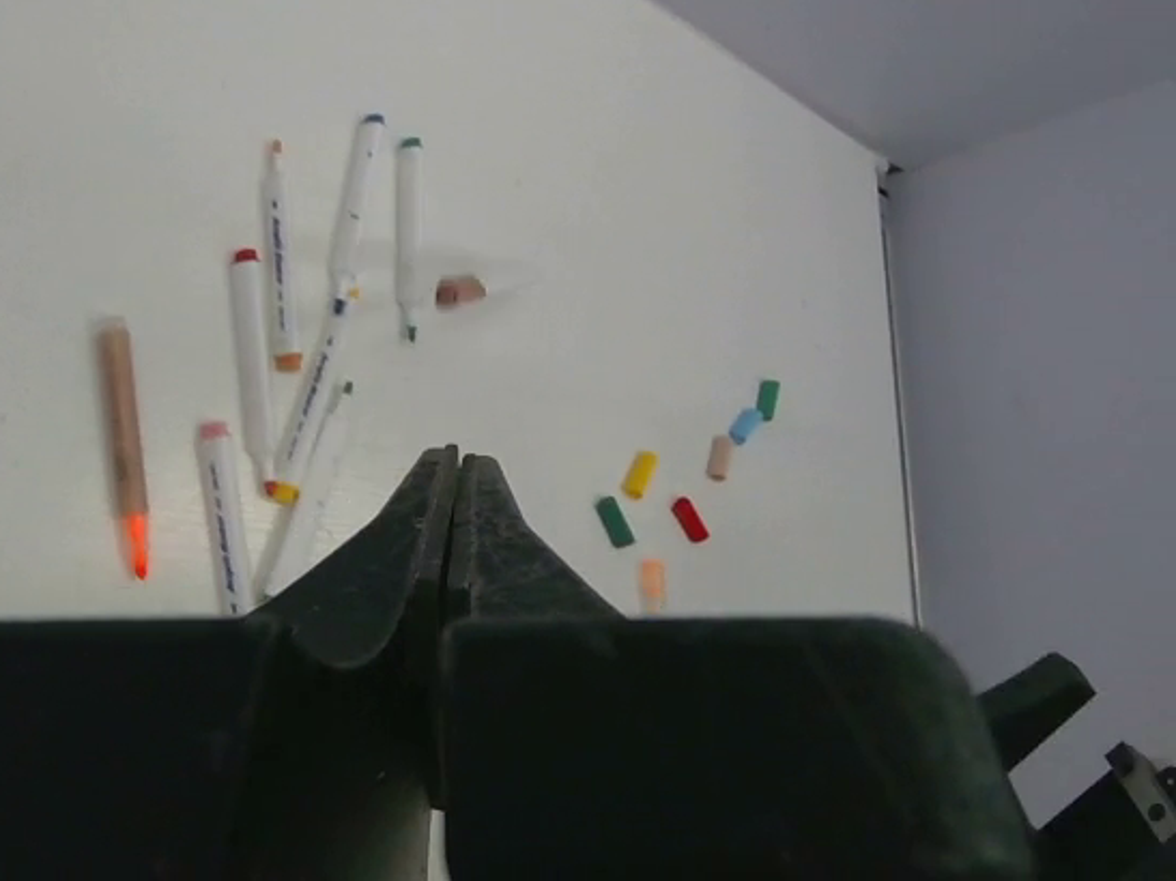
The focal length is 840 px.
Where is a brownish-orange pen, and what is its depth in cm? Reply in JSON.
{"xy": [117, 364], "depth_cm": 33.9}
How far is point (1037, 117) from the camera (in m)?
0.749
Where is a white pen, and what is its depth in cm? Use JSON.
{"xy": [409, 151], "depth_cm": 45.1}
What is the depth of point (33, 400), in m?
0.321
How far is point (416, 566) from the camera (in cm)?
9.2
